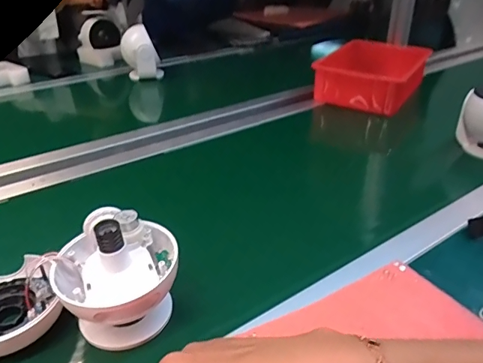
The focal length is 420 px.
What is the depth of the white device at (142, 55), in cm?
119.1
